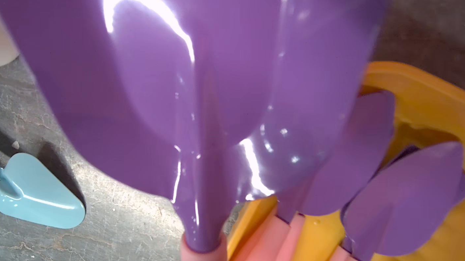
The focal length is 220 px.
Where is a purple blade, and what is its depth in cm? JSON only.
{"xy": [416, 185], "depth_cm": 17.8}
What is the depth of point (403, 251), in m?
0.196
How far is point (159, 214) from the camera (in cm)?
24.2
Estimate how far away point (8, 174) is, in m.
0.222
